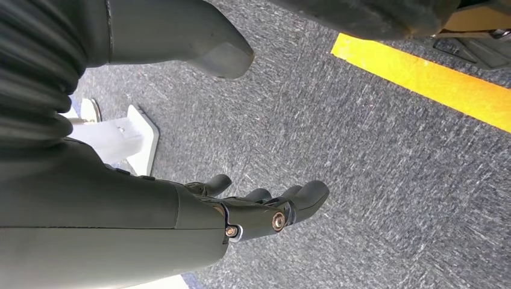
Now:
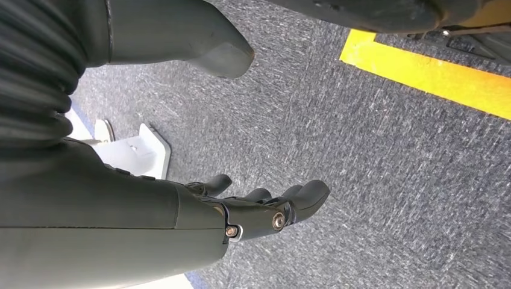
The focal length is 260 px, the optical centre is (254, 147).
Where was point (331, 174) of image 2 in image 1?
[316, 165]
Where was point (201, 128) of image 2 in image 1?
[191, 113]
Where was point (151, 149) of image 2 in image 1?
[139, 132]
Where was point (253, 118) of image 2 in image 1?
[243, 106]
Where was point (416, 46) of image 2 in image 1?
[405, 45]
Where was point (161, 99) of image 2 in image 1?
[151, 81]
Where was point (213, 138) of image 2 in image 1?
[202, 124]
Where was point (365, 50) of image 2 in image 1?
[356, 45]
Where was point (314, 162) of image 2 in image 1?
[301, 152]
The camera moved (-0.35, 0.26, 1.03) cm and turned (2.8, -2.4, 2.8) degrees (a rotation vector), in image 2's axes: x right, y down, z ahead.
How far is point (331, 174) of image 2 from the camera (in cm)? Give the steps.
In image 1: (316, 165)
Lens distortion: small
With the camera's turn undone = (316, 165) rotated by (-2.8, 2.4, -2.8) degrees = (329, 175)
Disparity in x = 329 - 331 = -2 px, too small to triangulate
Estimated depth ≈ 70.8 cm
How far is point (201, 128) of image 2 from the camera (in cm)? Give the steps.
In image 1: (191, 113)
Lens distortion: small
With the camera's turn undone = (191, 113) rotated by (-2.8, 2.4, -2.8) degrees = (201, 129)
Disparity in y = 129 - 128 = 1 px, too small to triangulate
Estimated depth ≈ 107.3 cm
